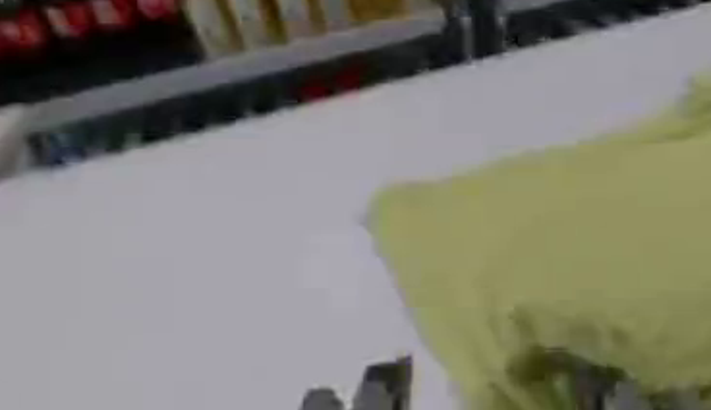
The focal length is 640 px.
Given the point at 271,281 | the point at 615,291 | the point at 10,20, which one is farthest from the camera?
the point at 10,20

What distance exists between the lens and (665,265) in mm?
326

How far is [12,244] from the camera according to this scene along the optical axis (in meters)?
0.570

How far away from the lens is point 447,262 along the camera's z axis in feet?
1.270

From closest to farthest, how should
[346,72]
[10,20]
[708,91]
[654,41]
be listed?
[708,91] → [654,41] → [10,20] → [346,72]

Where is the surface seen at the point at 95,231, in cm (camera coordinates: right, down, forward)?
(-20.7, 2.2, 55.4)

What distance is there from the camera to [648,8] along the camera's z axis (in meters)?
1.343

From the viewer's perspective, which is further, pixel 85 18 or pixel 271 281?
pixel 85 18

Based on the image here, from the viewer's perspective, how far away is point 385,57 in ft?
4.430

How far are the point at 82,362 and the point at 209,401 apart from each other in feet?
0.338

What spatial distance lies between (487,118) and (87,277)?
0.341 m

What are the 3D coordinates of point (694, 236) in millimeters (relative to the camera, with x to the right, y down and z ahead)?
(193, 18, 339)

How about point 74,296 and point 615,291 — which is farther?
point 74,296

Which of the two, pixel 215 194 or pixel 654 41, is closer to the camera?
pixel 215 194

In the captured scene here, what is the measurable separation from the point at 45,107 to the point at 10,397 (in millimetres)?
874

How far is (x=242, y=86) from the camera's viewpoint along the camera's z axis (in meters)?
1.383

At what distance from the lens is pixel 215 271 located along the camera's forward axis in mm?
456

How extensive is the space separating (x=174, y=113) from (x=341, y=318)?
1.121m

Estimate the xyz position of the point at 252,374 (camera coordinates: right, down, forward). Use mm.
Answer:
(-55, 92, 357)

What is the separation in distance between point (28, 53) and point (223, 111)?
361 millimetres

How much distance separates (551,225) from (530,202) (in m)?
0.032

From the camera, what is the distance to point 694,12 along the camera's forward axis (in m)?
0.677

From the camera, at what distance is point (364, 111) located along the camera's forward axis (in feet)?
2.104
